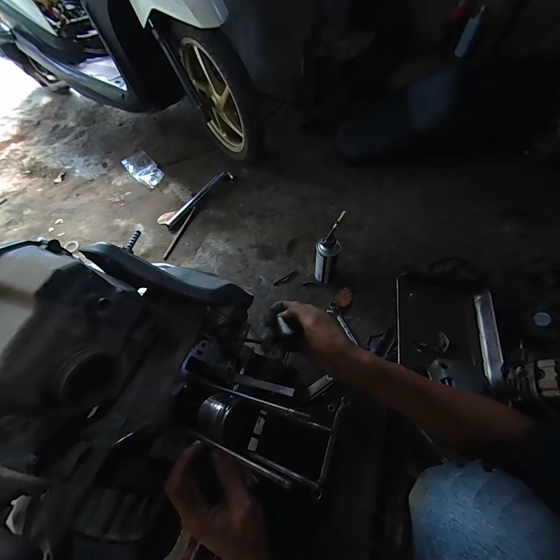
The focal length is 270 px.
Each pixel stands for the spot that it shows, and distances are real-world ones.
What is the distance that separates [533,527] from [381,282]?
67.1 cm

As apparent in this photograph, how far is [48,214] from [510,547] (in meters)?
1.495

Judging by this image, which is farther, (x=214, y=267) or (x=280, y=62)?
(x=280, y=62)

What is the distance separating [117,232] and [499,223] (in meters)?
1.312

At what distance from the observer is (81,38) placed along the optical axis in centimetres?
114.2

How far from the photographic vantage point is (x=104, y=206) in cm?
110.0

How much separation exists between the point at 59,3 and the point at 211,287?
1480 mm

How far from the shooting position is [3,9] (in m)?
1.037

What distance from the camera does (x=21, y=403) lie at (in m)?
0.224

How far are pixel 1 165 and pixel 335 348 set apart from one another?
5.684 feet

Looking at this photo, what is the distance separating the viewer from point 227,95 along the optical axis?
95.0 cm

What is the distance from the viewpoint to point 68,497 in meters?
0.246

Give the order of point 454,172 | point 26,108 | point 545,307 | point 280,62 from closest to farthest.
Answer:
1. point 545,307
2. point 454,172
3. point 280,62
4. point 26,108

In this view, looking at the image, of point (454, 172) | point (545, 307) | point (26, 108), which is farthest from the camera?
point (26, 108)

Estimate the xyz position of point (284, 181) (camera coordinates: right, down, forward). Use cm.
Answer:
(1.8, -39.4, 109.0)

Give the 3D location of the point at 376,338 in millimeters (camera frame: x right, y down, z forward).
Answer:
(266, 161, 752)

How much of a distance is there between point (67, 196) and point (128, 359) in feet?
3.820

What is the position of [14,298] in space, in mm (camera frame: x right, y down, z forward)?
(-235, 16, 242)

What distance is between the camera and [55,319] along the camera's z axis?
0.243m

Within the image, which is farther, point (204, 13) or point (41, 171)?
point (41, 171)

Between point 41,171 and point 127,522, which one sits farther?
point 41,171

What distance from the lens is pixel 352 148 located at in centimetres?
124.0

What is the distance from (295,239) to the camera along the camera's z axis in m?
0.974
